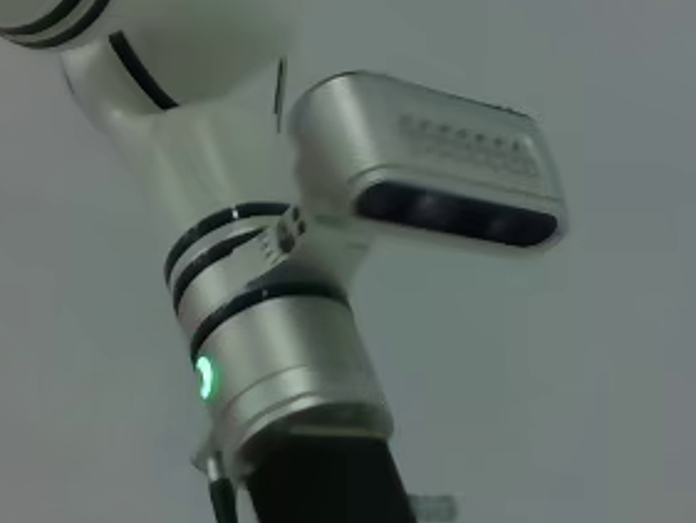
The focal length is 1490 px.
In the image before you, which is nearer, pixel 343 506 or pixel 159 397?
pixel 343 506

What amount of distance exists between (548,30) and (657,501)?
25.7 centimetres

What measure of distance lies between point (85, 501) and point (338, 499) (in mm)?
350

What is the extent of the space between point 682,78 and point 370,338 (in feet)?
0.68

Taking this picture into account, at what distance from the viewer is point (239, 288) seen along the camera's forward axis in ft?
1.60

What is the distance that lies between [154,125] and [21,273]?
0.25 m

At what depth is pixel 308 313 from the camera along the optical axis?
0.48m

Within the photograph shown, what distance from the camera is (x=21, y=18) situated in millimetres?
472

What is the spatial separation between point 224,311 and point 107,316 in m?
0.29

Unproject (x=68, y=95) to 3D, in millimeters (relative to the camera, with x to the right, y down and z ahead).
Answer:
(-137, -81, 743)

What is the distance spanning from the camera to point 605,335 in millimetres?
787

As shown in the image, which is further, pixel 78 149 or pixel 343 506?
pixel 78 149

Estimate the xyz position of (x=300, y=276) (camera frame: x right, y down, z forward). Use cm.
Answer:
(-1.5, 0.5, 48.9)

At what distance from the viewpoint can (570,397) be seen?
79.0 cm

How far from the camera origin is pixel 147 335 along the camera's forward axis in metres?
0.76

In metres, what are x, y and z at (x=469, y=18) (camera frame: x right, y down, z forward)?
(0.061, -0.121, 0.758)

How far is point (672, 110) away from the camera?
0.77m

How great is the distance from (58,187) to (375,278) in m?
0.17

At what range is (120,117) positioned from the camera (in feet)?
1.75

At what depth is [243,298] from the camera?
0.49 metres
